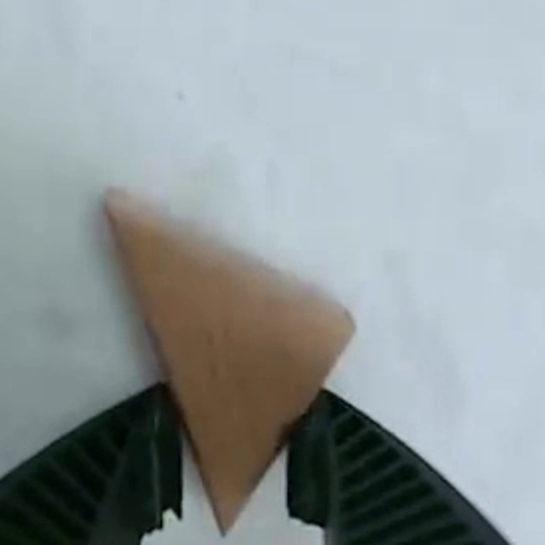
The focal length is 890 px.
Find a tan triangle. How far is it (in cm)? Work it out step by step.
Location: (232, 329)
Opposite edges: (159, 364), (331, 297)
Size in the image = sqrt((331 - 159)^2 + (364 - 297)^2) = 185 px
Real size ≈ 2.4 cm
Depth = focal length * real size / size in the image = 890 * 2.4 / 185 = 11.5 cm
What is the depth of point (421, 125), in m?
0.106
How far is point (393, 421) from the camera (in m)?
0.119
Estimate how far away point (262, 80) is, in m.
0.105
